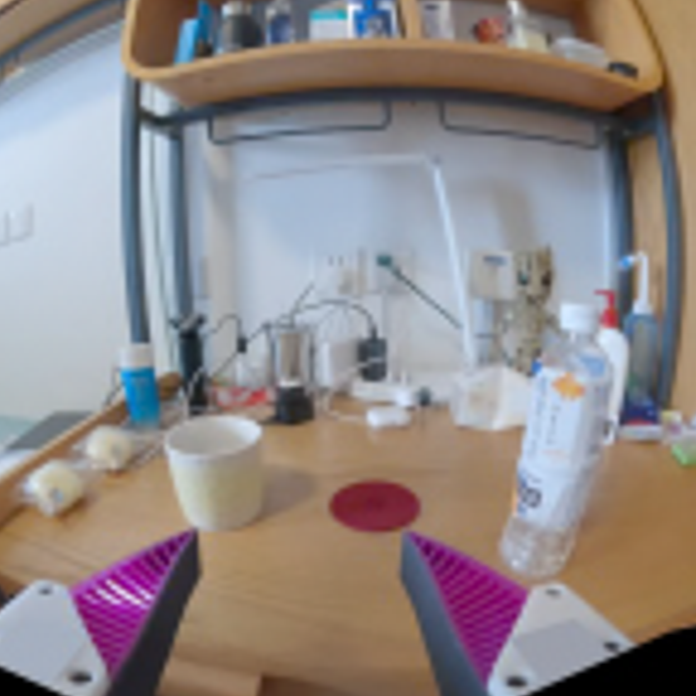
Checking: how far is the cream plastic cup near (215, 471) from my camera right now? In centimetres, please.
~32.7 cm
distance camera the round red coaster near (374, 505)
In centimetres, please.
~39.1 cm
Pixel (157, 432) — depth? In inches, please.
~20.9 in
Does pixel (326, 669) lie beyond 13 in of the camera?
no
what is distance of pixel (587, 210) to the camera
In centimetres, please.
~68.8 cm
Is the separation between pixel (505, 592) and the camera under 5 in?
yes
